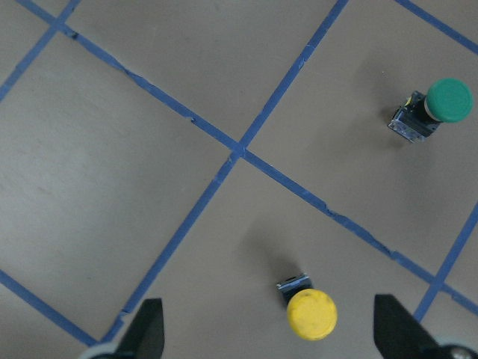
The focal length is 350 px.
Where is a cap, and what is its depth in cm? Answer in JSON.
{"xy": [311, 308], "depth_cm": 27.6}
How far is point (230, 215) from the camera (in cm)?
35.2
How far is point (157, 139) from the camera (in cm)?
36.1
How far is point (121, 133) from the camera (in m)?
0.362
